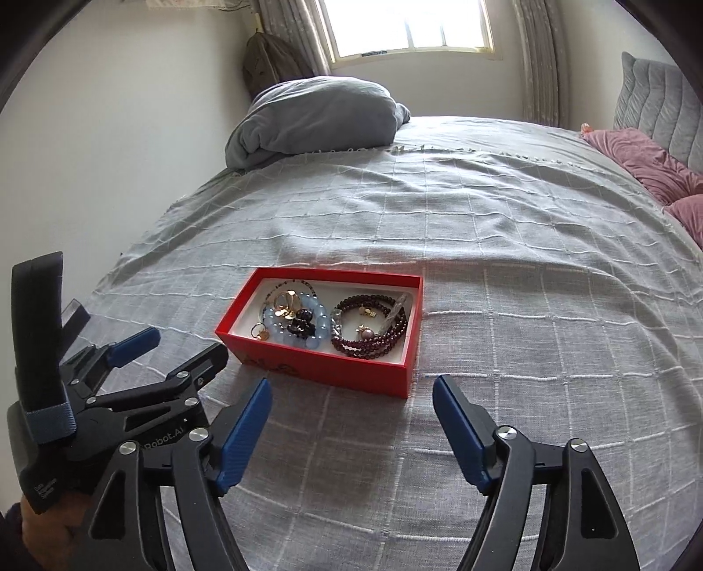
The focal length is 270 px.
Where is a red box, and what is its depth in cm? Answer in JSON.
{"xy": [338, 369], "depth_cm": 20.6}
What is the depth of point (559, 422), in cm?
16.3
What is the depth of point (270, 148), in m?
0.699
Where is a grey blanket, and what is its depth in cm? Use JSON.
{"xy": [565, 290], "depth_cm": 24.7}
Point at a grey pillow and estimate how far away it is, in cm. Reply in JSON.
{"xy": [316, 113], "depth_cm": 65.0}
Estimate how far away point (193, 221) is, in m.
0.581
